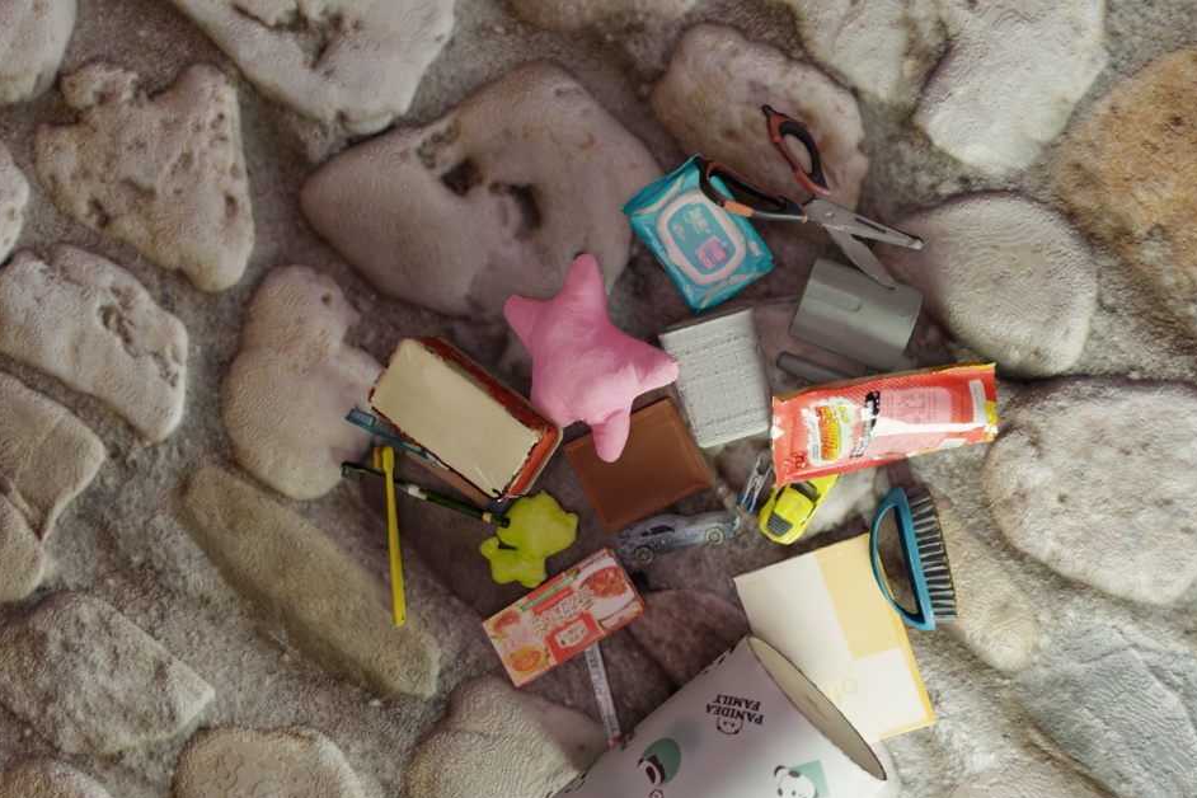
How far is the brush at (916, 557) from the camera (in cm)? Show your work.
Edge pixels: (894, 486), (924, 630)
Actual size parallel to the image plane ≈ 14.2 cm
Size in pixels = √((924 - 894)² + (630 - 486)²) = 147 px
Focal length ≈ 1170 px
Depth = focal length × actual size / size in pixels = 1170 × 14.2 / 147 = 113.0 cm
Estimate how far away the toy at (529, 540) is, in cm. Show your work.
Edge pixels: (558, 503), (496, 582)
Actual size parallel to the image plane ≈ 10.0 cm
Size in pixels = √((558 - 496)² + (582 - 503)²) = 100 px
Depth = focal length × actual size / size in pixels = 1170 × 10.0 / 100 = 117.0 cm
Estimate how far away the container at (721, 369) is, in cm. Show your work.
Edge pixels: (703, 318), (734, 441)
Actual size parallel to the image plane ≈ 12.0 cm
Size in pixels = √((734 - 703)² + (441 - 318)²) = 127 px
Depth = focal length × actual size / size in pixels = 1170 × 12.0 / 127 = 110.6 cm
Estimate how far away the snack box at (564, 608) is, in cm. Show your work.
Edge pixels: (497, 656), (628, 577)
Actual size parallel to the image plane ≈ 15.3 cm
Size in pixels = √((628 - 497)² + (656 - 577)²) = 153 px
Depth = focal length × actual size / size in pixels = 1170 × 15.3 / 153 = 117.0 cm
